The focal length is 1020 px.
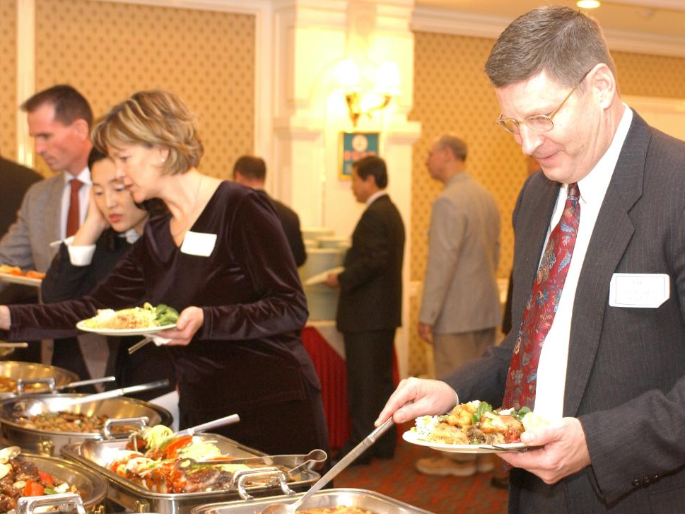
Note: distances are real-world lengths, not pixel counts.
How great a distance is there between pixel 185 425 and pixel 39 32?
13.0ft

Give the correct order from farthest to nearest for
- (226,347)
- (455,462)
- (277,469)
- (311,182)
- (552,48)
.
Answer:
(311,182), (455,462), (226,347), (277,469), (552,48)

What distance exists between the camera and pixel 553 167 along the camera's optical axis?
4.76ft

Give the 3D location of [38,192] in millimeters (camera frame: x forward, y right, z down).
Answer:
(3608, -1061, -224)

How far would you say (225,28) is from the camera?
626cm

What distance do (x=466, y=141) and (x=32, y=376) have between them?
4788 mm

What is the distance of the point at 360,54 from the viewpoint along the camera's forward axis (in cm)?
622

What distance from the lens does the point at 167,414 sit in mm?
2364

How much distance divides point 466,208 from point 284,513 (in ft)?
11.6

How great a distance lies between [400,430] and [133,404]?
3.66 metres

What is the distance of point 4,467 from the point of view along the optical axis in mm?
1778

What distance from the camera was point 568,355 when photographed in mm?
1442

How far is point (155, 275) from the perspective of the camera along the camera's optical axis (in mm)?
2604

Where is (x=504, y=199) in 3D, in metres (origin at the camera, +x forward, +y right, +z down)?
(7.43, 1.19, -0.42)

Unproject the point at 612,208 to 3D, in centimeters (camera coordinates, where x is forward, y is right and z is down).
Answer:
(143, 38, -7)

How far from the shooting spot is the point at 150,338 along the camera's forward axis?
240 cm

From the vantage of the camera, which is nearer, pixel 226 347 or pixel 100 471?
pixel 100 471

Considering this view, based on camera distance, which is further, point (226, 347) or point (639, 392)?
point (226, 347)

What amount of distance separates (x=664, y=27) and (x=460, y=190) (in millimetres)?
3178

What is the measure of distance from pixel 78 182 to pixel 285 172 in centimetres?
278

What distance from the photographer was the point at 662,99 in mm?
7850

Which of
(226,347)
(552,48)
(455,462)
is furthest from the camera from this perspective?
(455,462)
